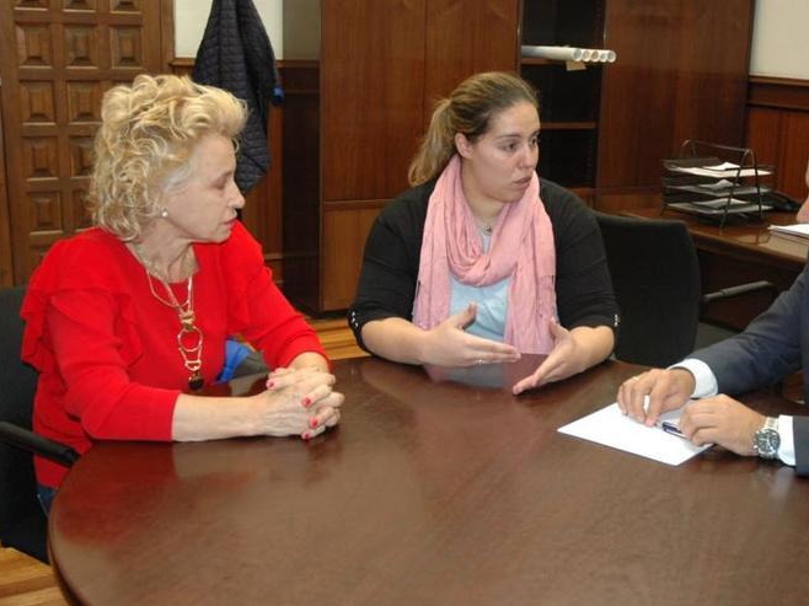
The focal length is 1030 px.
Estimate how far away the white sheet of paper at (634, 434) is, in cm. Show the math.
Endpoints: (558, 429), (710, 445)
Actual span ≈ 25.3 cm
Span in the image = √((710 - 558)² + (445 - 429)²) = 153 px
Distance from the camera = focal length × actual span / span in the image = 1030 × 25.3 / 153 = 170.3 cm
